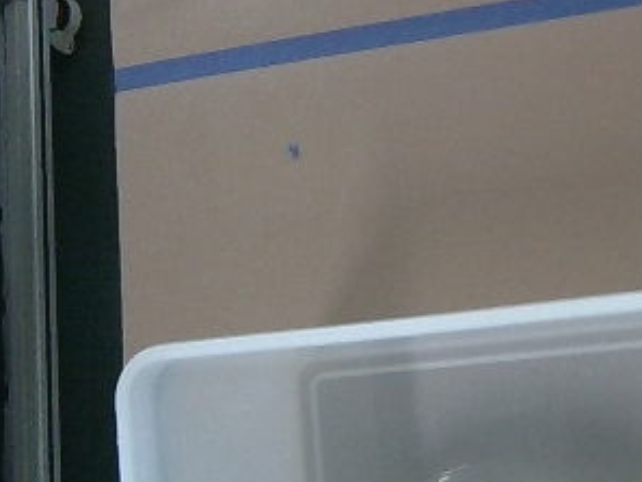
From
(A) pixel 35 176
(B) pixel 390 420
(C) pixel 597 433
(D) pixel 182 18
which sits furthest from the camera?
(A) pixel 35 176

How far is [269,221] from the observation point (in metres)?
0.397

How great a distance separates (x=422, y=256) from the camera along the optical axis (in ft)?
1.222

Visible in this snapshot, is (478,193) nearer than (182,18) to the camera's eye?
Yes

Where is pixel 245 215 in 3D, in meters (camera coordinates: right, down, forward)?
(-0.029, -0.010, 0.401)

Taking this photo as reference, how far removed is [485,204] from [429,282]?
35 mm

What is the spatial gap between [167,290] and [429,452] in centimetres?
12.3

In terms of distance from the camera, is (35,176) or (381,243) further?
(35,176)

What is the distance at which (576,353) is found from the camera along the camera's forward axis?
1.139 feet

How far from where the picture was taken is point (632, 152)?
0.344m

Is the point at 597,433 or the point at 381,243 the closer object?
the point at 597,433

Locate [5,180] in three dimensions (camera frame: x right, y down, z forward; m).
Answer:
(-0.397, -0.079, 1.335)

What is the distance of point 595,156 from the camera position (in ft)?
1.144

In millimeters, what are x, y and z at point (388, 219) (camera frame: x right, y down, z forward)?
(25, -8, 378)

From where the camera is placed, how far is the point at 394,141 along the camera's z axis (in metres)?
0.379

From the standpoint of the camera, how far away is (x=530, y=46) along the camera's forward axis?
0.359 m

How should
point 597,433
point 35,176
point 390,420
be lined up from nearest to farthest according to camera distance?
1. point 597,433
2. point 390,420
3. point 35,176

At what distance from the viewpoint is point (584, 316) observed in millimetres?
253

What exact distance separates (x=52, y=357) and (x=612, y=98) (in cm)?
108.4

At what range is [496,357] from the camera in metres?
0.358

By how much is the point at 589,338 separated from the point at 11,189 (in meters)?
1.101

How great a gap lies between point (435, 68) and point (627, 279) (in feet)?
0.348

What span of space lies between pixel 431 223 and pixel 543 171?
0.046 meters
